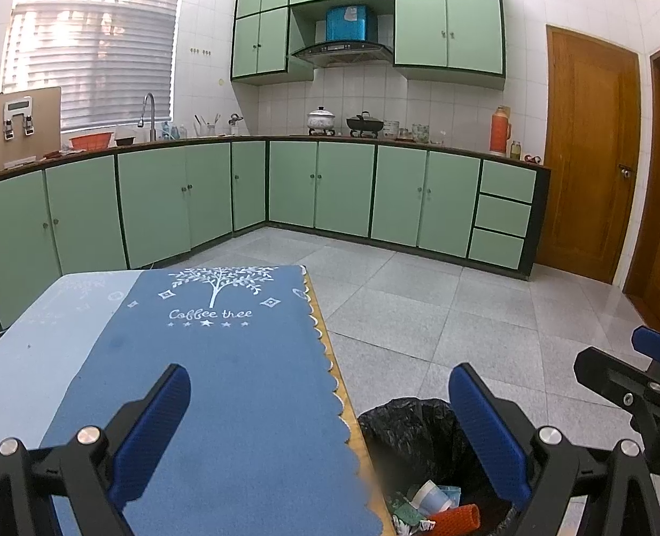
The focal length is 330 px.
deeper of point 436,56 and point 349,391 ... point 436,56
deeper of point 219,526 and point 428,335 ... point 428,335
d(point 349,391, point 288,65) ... 2.55 m
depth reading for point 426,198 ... 2.15 m
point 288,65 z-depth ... 2.39 m
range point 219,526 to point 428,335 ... 1.30 m
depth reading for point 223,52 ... 2.46 m
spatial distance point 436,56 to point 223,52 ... 1.89 m
